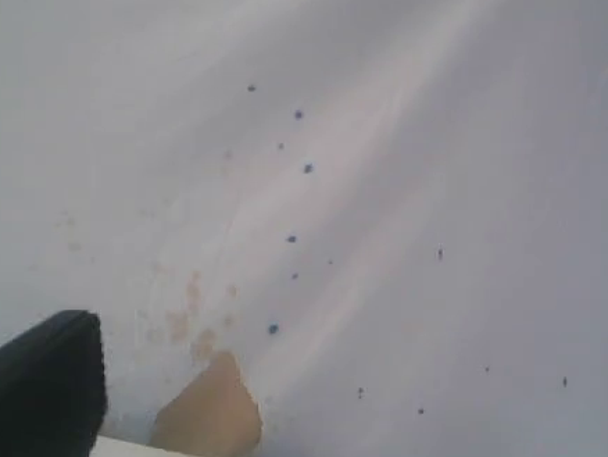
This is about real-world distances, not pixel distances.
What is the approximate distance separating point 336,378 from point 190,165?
0.942 feet

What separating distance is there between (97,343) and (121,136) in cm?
63.8

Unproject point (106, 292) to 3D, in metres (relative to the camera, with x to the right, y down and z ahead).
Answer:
(-0.208, 0.066, 0.753)

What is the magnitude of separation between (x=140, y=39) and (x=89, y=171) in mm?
148

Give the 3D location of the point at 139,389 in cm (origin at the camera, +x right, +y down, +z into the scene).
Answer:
(-17.5, 17.1, 77.3)

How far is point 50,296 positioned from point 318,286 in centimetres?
28.0

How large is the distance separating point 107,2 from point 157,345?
0.365 meters

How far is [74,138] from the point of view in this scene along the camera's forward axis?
0.726 meters

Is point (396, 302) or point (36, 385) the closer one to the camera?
point (36, 385)

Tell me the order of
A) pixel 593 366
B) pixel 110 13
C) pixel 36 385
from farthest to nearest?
pixel 593 366 > pixel 110 13 > pixel 36 385

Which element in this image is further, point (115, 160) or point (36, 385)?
point (115, 160)

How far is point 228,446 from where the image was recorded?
789mm

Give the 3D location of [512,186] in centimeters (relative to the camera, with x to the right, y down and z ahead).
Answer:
(24.1, -4.8, 77.5)

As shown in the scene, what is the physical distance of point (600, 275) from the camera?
0.796 metres

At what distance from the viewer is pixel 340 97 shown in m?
0.744

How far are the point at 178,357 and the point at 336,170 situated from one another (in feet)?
0.874

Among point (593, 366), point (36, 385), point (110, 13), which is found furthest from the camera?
point (593, 366)

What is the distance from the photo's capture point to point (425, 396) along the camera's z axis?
0.793 metres

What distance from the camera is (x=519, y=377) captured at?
31.39 inches

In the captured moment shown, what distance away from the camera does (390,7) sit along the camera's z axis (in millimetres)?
734

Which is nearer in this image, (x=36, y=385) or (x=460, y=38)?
(x=36, y=385)

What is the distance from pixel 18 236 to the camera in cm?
73.6

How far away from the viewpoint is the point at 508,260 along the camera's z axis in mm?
785
